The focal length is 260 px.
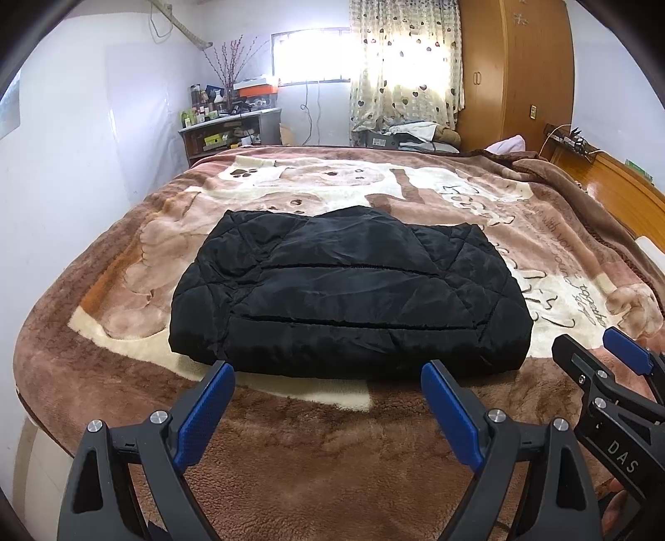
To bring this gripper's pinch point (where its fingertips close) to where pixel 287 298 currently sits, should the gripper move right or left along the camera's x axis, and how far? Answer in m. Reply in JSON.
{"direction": "left", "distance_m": 0.050}

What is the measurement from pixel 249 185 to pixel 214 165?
336 mm

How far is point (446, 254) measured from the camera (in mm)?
347

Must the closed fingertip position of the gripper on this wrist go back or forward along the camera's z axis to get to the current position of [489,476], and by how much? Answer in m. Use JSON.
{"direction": "back", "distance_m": 0.087}

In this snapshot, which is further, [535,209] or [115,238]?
[535,209]

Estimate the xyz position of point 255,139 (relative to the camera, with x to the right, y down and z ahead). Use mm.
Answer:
(-550, -1125, 1601)

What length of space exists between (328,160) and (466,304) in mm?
994

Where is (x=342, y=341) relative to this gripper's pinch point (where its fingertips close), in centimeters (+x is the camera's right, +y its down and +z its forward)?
(1.4, 1.9, 14.1)

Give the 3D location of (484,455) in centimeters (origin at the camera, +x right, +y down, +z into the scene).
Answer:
(4.7, 4.9, 5.5)

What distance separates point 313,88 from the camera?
1612mm

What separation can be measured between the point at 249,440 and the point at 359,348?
0.167m

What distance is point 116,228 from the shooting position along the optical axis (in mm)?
561

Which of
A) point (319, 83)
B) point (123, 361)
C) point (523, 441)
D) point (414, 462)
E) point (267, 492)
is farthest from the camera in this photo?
point (319, 83)

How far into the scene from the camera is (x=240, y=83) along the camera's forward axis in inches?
56.85

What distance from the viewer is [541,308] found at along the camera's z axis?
1.297 ft

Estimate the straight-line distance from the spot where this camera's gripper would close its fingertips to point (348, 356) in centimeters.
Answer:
14.8

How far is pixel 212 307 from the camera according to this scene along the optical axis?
0.314 m

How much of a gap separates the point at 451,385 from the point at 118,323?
1.783 feet

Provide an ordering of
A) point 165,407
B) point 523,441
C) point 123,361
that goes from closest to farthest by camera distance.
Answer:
point 523,441
point 165,407
point 123,361

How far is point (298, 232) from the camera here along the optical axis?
0.381 m

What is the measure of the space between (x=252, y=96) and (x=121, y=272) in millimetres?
1851

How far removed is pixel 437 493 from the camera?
0.190 metres

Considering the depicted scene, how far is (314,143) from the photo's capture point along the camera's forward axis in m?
1.939

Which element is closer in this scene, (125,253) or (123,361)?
(123,361)

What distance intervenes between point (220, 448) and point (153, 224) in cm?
60.4

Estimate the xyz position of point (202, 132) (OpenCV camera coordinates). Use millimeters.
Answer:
(-1029, -1284, 1595)

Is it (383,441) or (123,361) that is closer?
(383,441)
